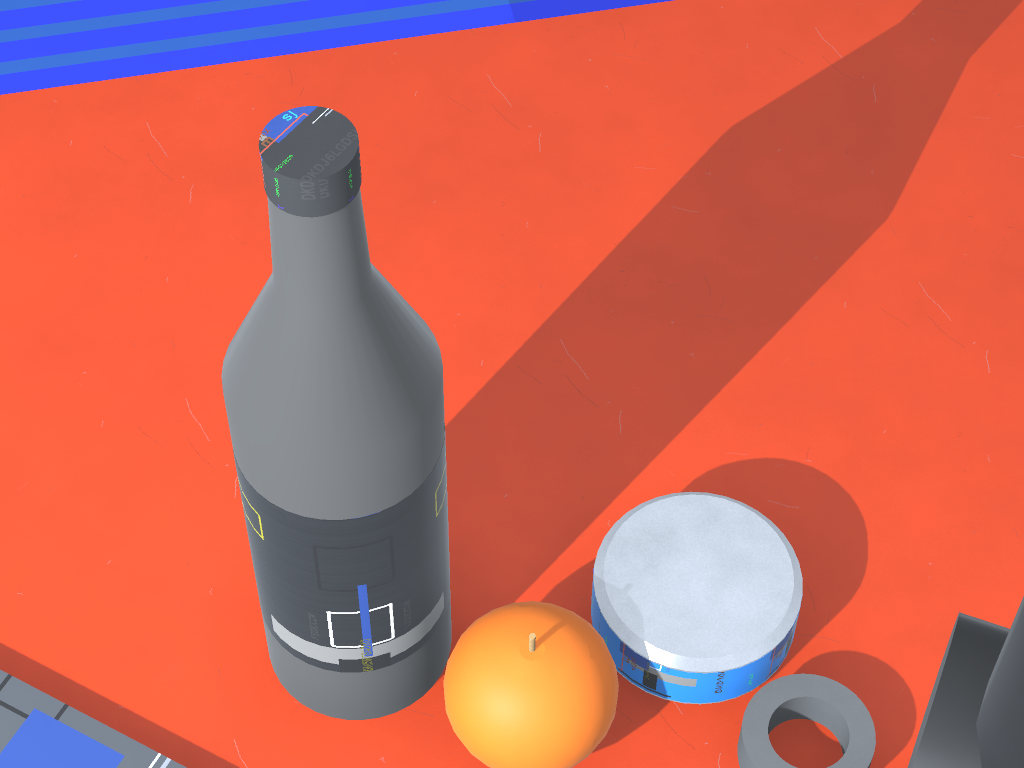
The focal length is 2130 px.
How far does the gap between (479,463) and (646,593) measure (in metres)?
0.115

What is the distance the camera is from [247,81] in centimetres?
106.9

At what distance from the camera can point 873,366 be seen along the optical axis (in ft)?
3.170

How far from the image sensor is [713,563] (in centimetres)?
86.3

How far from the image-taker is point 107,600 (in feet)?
2.924

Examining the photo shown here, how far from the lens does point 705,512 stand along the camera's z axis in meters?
0.877

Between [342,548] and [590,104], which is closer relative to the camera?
[342,548]

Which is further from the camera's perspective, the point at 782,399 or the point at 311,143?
the point at 782,399

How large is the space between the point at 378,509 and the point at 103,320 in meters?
0.288

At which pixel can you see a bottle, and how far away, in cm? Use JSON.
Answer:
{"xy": [339, 442], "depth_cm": 70.6}

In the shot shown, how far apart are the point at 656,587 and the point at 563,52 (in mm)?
339

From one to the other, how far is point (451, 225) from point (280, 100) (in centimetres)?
11.9

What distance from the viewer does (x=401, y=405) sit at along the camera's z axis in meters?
0.710

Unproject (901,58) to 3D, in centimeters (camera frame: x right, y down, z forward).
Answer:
(19.8, -16.6, 108.2)

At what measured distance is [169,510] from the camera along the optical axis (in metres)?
0.918

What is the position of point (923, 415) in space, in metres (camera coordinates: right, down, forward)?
(0.184, 0.014, 0.950)

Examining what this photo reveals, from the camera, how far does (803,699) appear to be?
2.780 ft

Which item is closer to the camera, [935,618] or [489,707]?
[489,707]
